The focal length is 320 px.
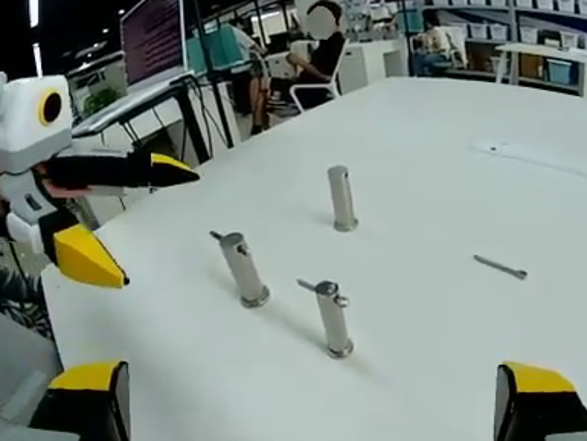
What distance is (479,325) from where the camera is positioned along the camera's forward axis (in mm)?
192

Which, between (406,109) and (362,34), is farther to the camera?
(362,34)

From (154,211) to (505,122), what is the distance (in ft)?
2.121

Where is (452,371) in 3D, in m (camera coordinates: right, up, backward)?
(0.100, -0.096, -0.171)

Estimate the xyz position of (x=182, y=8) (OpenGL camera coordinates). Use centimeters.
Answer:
(-23.4, 44.6, -54.3)

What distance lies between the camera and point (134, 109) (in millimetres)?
563

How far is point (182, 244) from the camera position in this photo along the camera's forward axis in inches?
14.64

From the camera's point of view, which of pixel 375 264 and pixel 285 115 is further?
pixel 285 115

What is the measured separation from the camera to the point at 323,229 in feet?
1.103

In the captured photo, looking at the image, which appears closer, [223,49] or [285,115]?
[223,49]

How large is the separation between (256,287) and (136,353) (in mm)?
123

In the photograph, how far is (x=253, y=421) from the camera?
17.4 cm

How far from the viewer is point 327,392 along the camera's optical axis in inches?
7.19

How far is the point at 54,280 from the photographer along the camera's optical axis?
37.0 cm

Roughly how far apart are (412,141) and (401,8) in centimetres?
376.0

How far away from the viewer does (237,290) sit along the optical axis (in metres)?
0.284

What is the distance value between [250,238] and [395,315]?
184 mm
